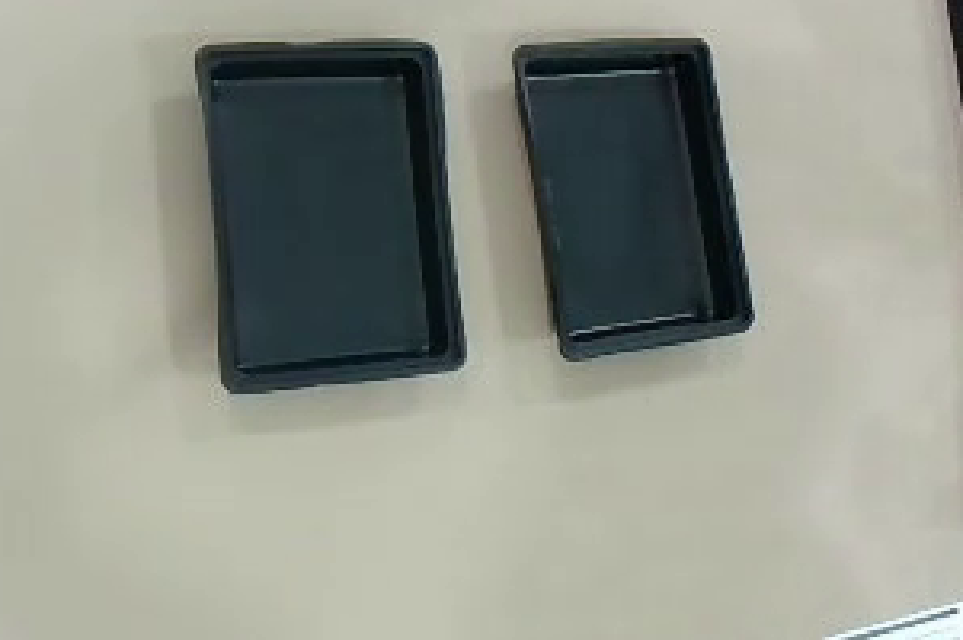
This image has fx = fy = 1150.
### Please tell me how long the tray at pixel [327, 129] is. Use cm. Answer in JSON.
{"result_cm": 19}

### Any idea how wide the tray at pixel [327, 129] is in cm? Answer in JSON.
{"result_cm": 13}

### Give me the depth of the tray at pixel [327, 129]. Use cm. Answer in JSON.
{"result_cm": 65}

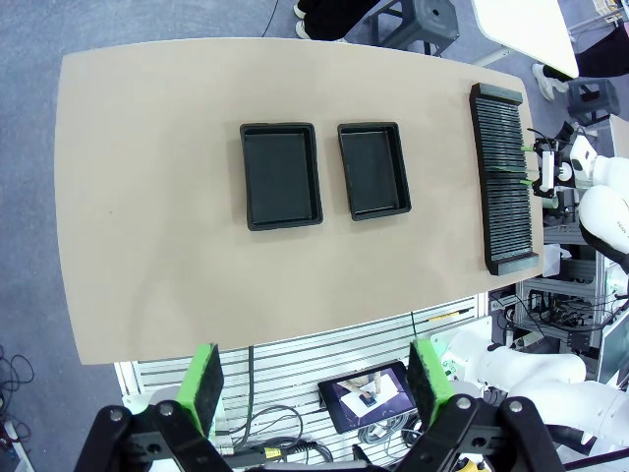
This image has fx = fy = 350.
### Give me the depth of the tray at pixel [280, 149]. Use cm. Answer in JSON.
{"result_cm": 65}

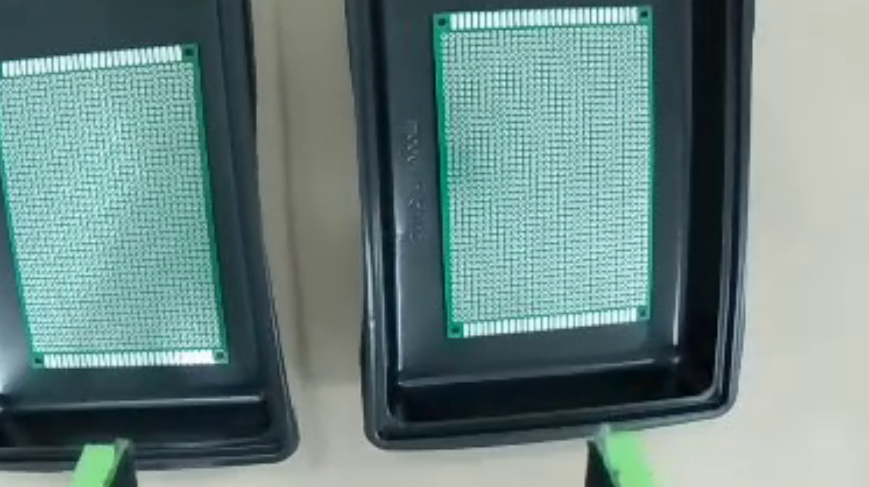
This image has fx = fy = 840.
### Give me the depth of the thin green circuit board at pixel [543, 89]. Use cm. Answer in JSON.
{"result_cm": 29}

